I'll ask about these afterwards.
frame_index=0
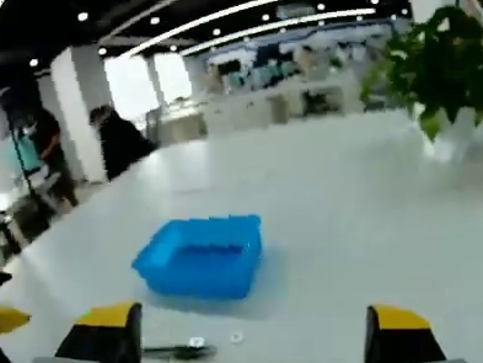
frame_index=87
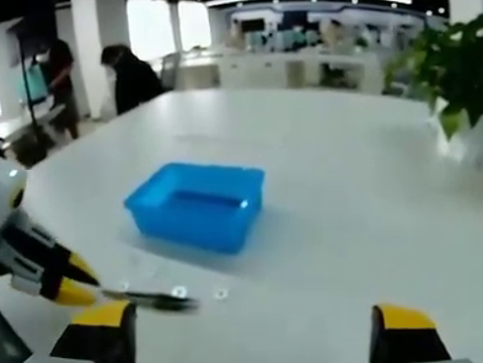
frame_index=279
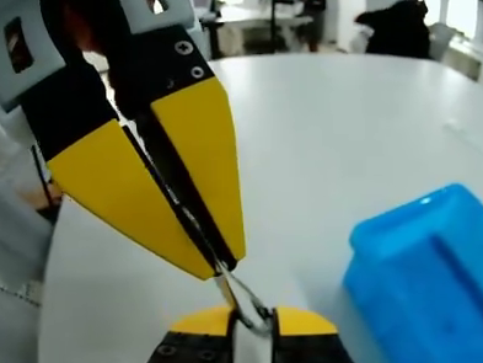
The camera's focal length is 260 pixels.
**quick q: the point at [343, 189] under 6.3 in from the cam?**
no

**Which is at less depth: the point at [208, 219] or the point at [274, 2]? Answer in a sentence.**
The point at [208, 219] is nearer.

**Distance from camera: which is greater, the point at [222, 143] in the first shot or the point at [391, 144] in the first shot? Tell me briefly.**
Looks like the point at [222, 143] in the first shot.

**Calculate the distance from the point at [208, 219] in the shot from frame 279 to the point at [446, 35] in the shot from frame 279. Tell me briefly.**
Just about 82.9 in.

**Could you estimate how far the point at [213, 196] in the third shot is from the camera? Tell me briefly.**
Maybe 2.6 in.

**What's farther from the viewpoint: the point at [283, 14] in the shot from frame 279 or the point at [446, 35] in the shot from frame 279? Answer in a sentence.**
The point at [283, 14] in the shot from frame 279 is further.

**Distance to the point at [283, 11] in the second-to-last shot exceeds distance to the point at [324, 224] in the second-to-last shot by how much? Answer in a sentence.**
That's about 154.7 in.

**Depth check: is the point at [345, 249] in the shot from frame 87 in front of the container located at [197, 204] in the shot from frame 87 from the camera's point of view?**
yes

